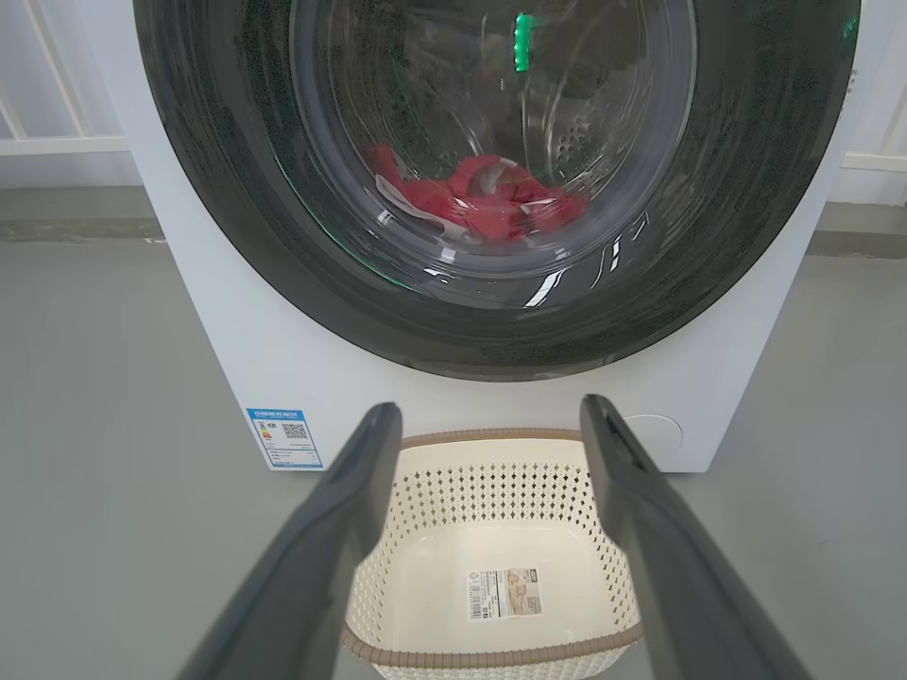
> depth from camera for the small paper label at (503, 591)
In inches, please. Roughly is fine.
The camera is 19 in from the small paper label at (503, 591).
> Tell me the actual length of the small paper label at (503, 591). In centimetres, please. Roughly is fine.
It's about 8 cm long.
